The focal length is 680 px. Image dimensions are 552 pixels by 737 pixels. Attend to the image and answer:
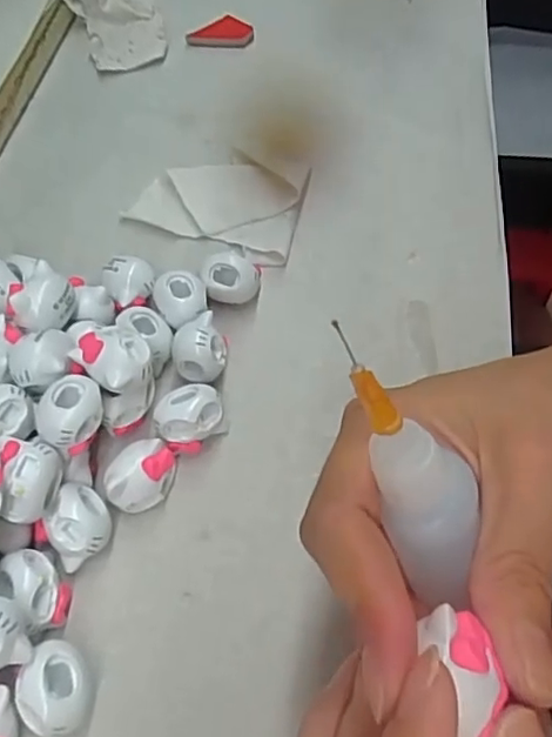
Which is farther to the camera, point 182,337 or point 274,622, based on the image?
point 182,337

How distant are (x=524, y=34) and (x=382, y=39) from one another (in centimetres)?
45.9

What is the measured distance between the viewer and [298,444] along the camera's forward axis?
0.856 feet

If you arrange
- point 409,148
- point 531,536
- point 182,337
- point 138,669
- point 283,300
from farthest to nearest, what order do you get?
1. point 409,148
2. point 283,300
3. point 182,337
4. point 138,669
5. point 531,536

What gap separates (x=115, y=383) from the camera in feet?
0.75

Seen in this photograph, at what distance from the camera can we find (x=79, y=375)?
0.24 meters

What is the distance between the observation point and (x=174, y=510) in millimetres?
247

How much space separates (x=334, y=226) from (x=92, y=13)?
8.06 inches

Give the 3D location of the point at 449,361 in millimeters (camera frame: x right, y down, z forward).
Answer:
(70, -3, 275)

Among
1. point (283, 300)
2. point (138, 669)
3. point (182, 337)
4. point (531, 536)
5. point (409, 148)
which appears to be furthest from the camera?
point (409, 148)

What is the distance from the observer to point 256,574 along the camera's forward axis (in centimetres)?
23.7

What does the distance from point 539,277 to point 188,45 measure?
1.507 ft

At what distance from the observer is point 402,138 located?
1.105 feet

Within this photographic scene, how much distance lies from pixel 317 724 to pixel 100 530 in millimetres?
101

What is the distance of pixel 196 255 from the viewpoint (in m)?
0.31

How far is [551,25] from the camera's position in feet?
2.31

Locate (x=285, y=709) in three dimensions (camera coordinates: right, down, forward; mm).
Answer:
(3, 105, 216)

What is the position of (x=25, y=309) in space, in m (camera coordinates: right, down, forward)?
(-0.091, -0.021, 0.246)

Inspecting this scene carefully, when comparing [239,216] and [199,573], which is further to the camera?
[239,216]

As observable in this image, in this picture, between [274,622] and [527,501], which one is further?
[274,622]

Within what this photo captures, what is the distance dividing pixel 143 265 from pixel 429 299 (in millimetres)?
121

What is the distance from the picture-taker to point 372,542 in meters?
0.15

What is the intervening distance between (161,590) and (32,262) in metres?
0.14
